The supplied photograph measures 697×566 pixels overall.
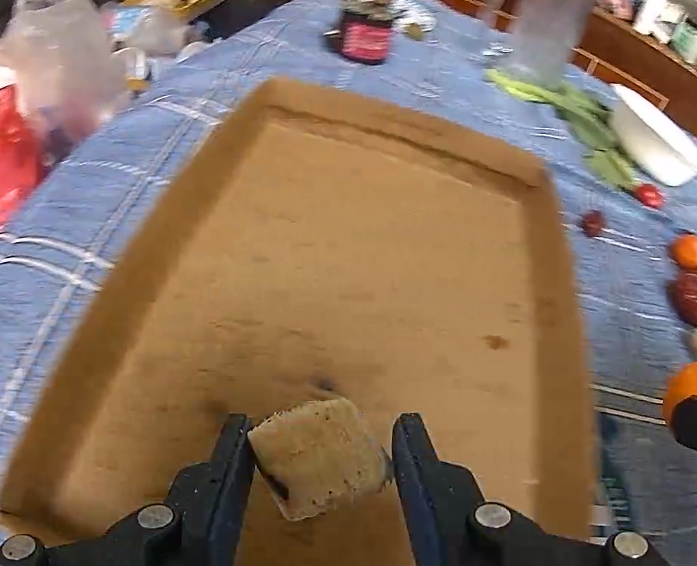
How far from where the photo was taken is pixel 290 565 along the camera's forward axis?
5.81 inches

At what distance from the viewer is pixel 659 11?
2.466 ft

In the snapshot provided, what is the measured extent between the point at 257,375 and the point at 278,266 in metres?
0.064

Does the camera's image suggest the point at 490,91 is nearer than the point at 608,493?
No

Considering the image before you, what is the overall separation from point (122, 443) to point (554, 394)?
0.645ft

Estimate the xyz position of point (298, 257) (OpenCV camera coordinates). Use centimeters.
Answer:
(-2.6, -1.4, 24.4)

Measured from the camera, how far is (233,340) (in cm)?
20.3

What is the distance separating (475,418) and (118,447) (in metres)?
0.157

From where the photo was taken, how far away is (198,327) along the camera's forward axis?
204 millimetres

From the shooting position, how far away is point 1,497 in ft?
0.351

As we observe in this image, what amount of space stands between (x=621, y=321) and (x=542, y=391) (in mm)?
109

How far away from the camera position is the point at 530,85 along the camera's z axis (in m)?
0.465

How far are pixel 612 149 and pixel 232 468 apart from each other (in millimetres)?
506

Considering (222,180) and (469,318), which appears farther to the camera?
(222,180)

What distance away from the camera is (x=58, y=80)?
53.8cm

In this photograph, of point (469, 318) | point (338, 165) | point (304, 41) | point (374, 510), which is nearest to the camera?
point (374, 510)

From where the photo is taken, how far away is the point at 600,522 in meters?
0.184

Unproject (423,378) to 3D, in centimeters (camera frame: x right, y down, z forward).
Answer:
(3.5, 4.4, 21.3)

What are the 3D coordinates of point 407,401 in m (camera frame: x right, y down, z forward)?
(0.027, 0.053, 0.203)

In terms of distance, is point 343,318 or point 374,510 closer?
point 374,510

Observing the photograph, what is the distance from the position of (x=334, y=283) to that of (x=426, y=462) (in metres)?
0.147

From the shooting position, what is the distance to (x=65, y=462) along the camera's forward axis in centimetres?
14.6

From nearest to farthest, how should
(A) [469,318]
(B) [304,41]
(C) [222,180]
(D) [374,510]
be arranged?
1. (D) [374,510]
2. (A) [469,318]
3. (C) [222,180]
4. (B) [304,41]
